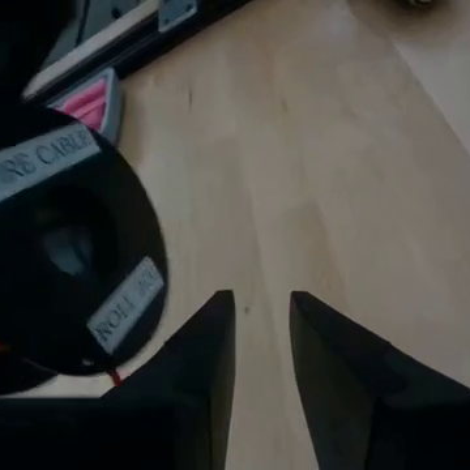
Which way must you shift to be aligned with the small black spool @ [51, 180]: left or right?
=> Pretty sure it's left.
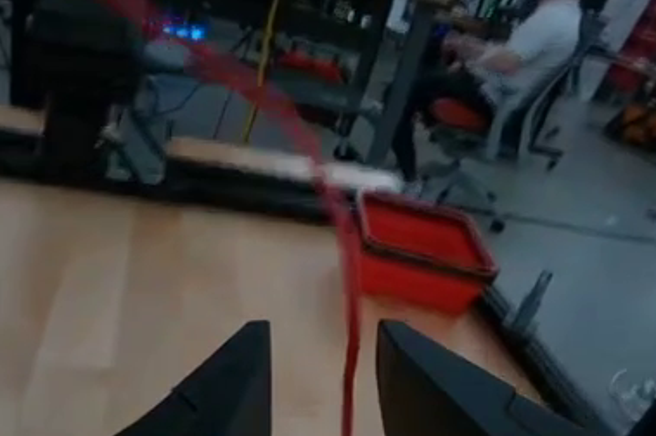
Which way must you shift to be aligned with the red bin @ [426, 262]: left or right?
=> Pretty sure it's right.
